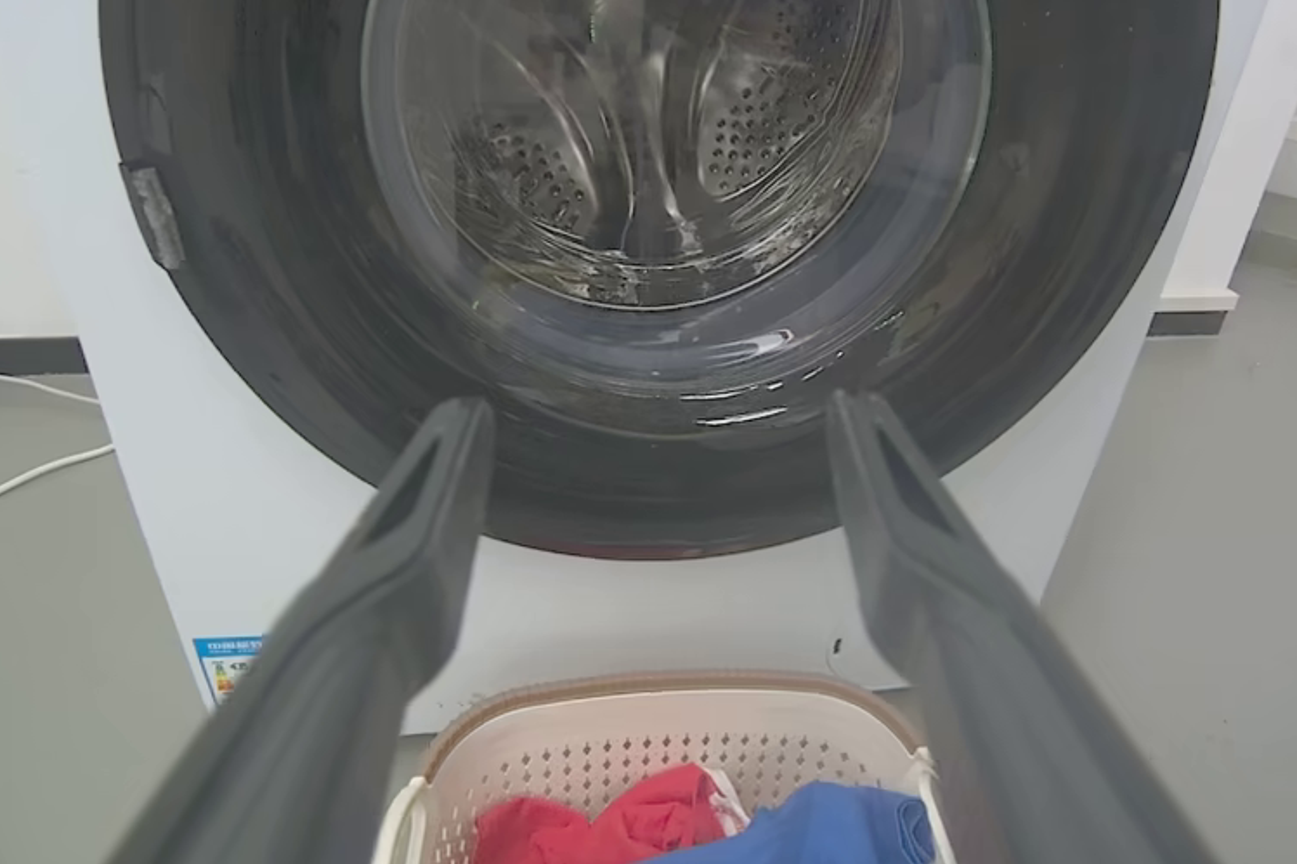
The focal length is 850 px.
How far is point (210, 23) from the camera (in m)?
0.341
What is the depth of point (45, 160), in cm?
37.4
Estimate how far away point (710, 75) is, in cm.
44.7
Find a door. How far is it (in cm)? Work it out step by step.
Location: (1088, 106)
Edge pixels: (120, 160), (1188, 160)
Apparent size = 1188 - 120 = 1068 px
Actual size ≈ 48.4 cm
Depth = focal length * actual size / apparent size = 850 * 48.4 / 1068 = 38.5 cm
